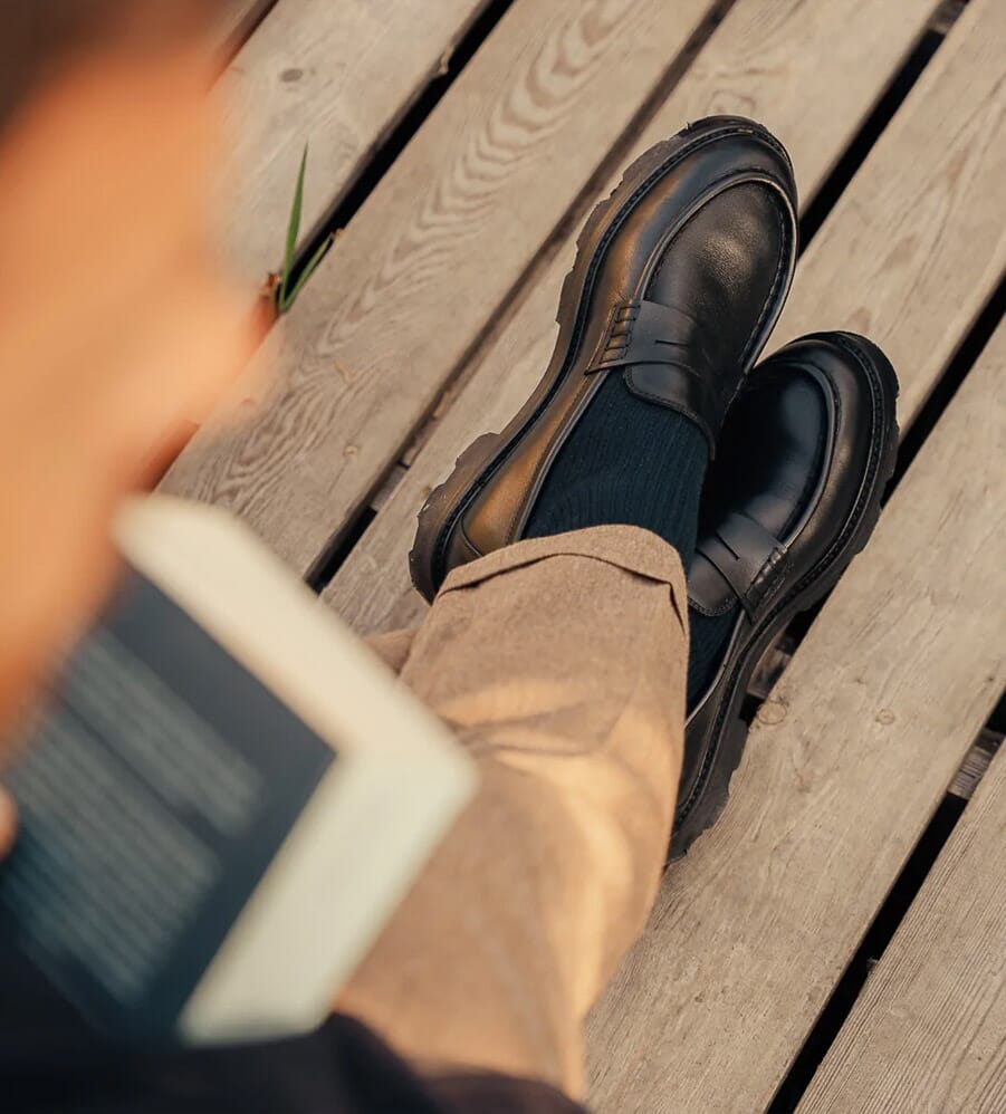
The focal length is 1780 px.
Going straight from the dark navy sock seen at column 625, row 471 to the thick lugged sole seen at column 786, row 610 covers 11.0 cm.
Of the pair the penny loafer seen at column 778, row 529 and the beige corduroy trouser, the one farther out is the penny loafer.
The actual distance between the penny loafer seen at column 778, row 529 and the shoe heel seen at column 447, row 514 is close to 17.5 cm.
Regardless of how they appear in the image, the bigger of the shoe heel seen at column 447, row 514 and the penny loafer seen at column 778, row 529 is the penny loafer.
